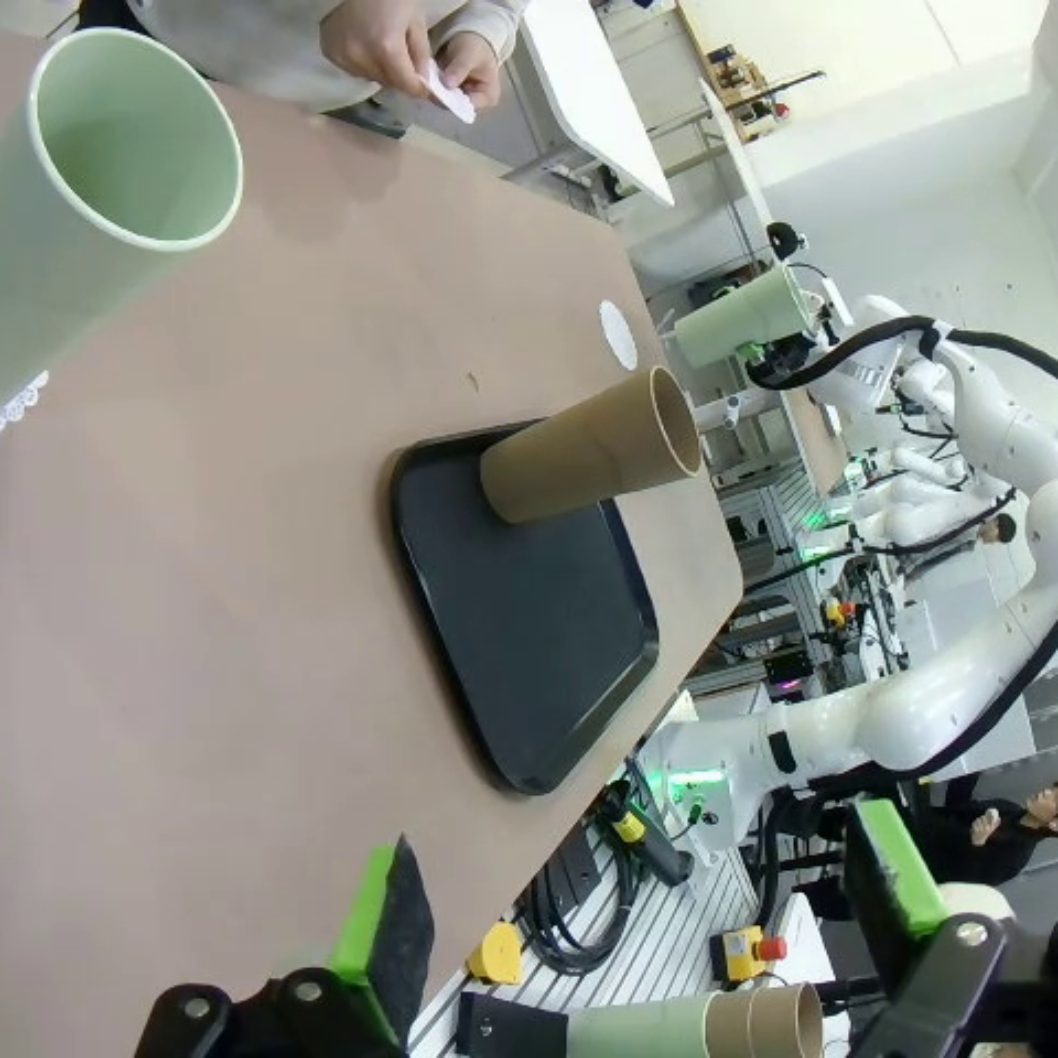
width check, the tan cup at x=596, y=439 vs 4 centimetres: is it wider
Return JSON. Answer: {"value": true}
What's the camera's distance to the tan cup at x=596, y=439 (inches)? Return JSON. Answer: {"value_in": 22.0}
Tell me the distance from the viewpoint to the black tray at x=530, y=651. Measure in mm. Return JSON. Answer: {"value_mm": 611}
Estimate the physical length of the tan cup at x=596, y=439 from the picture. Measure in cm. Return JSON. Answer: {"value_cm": 17.1}
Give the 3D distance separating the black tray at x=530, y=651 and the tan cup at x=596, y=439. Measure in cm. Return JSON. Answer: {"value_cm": 17.4}
